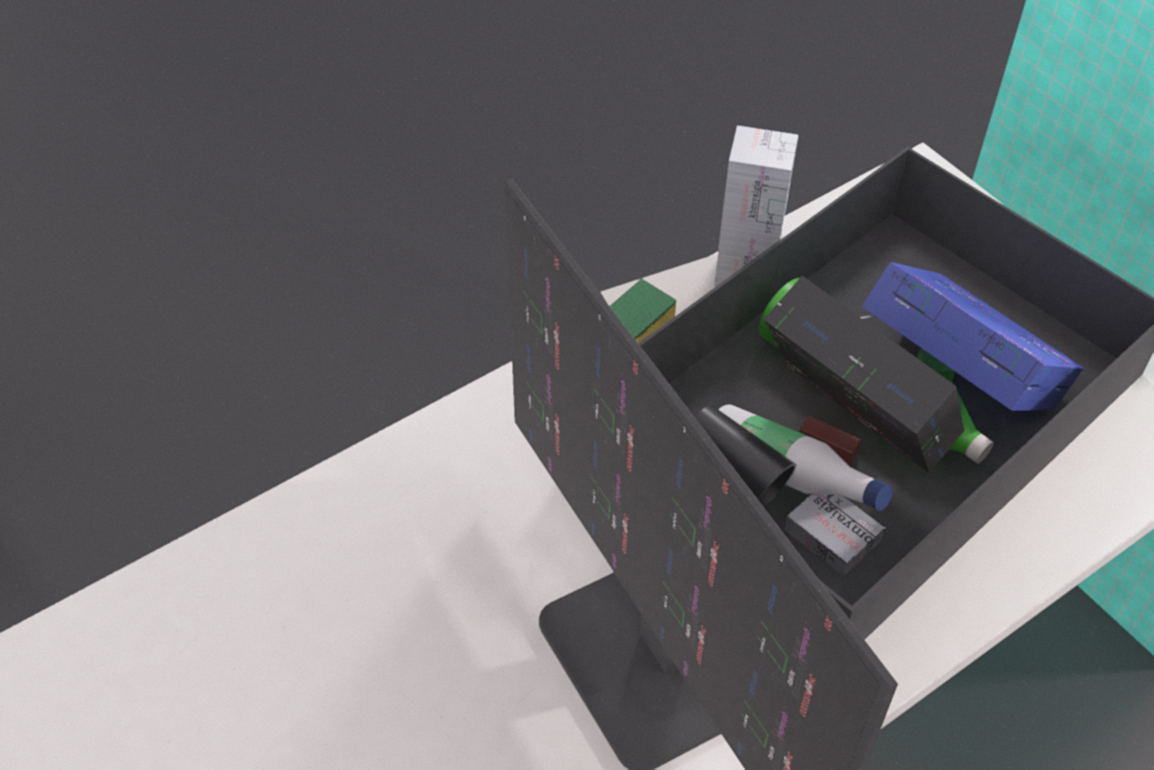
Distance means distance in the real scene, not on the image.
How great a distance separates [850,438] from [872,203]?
0.379 m

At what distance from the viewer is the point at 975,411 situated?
5.710 feet

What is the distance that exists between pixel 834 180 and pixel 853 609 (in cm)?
189.6

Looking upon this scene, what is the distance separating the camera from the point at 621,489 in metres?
1.371

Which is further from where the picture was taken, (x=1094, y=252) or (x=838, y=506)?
(x=1094, y=252)

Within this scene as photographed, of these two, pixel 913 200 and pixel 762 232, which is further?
pixel 913 200

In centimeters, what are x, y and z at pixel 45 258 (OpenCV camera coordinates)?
(-112.3, -26.8, 300.0)

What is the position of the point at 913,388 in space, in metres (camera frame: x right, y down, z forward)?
(0.349, 0.003, 1.472)

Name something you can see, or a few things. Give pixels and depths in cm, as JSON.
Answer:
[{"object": "box", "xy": [834, 530], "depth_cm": 159.4}]

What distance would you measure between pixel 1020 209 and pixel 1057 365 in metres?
0.643

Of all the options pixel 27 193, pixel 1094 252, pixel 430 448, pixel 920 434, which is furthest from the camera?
pixel 27 193

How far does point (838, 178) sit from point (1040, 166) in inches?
42.18

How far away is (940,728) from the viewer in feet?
7.665

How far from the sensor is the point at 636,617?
5.074ft

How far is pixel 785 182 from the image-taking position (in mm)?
1711

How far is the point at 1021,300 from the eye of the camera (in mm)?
1859

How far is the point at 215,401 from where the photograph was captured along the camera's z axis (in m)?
2.759

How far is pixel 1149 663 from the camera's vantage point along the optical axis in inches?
95.09
